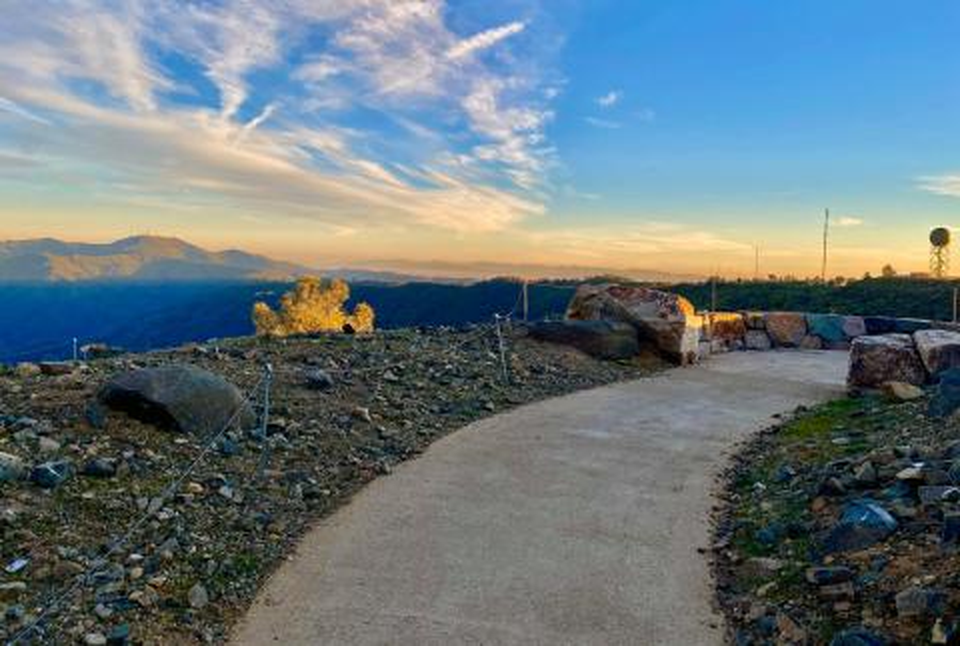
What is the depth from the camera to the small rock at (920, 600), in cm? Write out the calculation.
Edge pixels: (894, 602), (946, 598)
Physical span across the line of sight ≈ 35.6 cm
Span in the image = √((946 - 894)² + (602 - 598)²) = 52 px
Focal length ≈ 700 px
Distance from the camera = focal length × physical span / span in the image = 700 × 35.6 / 52 = 479.2 cm
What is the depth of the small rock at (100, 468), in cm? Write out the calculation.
Edge pixels: (84, 467), (116, 467)
Physical span across the line of sight ≈ 34.2 cm
Span in the image = 116 - 84 = 32 px
Distance from the camera = focal length × physical span / span in the image = 700 × 34.2 / 32 = 748.1 cm
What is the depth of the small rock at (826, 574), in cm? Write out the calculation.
Edge pixels: (805, 576), (854, 576)
Physical span across the line of sight ≈ 39.1 cm
Span in the image = 854 - 805 = 49 px
Distance from the camera = focal length × physical span / span in the image = 700 × 39.1 / 49 = 558.6 cm
